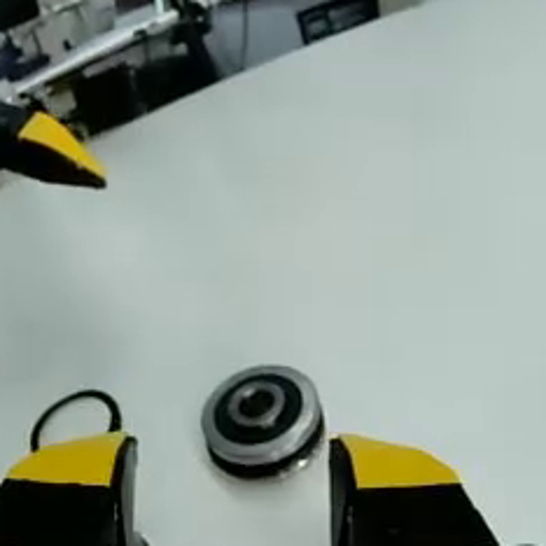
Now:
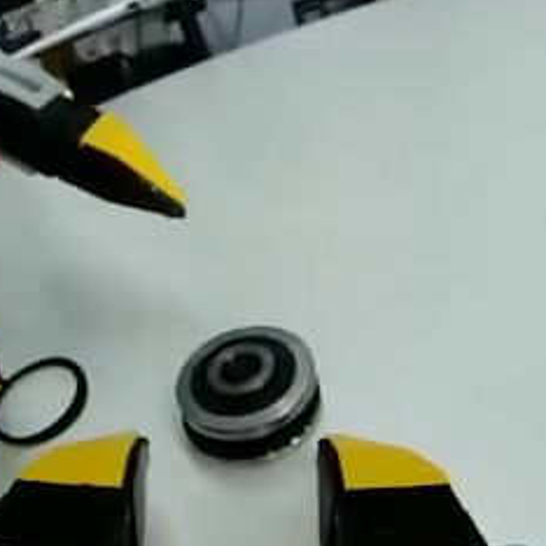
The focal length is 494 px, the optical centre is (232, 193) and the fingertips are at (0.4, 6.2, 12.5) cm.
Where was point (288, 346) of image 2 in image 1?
[296, 383]
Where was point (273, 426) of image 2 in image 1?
[285, 452]
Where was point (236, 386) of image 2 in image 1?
[253, 419]
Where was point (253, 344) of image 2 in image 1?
[266, 381]
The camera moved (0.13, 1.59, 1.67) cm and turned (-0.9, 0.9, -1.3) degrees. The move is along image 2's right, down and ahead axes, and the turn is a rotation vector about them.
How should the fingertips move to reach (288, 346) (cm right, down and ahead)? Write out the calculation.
In image 1: (296, 383)
Lens distortion: too large to triangulate
Depth ≈ 14.1 cm
Right of the camera ≈ 1.7 cm
Down from the camera ≈ 4.5 cm
From the fingertips = (right, down, depth) - fingertips = (1.7, 4.5, 14.1) - (0.4, 6.2, 12.5) = (1.3, -1.7, 1.6) cm
Between the fingers? no
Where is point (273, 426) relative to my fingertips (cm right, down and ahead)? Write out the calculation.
In image 1: (285, 452)
Lens distortion: too large to triangulate
Depth ≈ 12.1 cm
Right of the camera ≈ 1.1 cm
Down from the camera ≈ 6.2 cm
From the fingertips = (right, down, depth) - fingertips = (1.1, 6.2, 12.1) - (0.4, 6.2, 12.5) = (0.7, 0.0, -0.4) cm
Between the fingers? yes
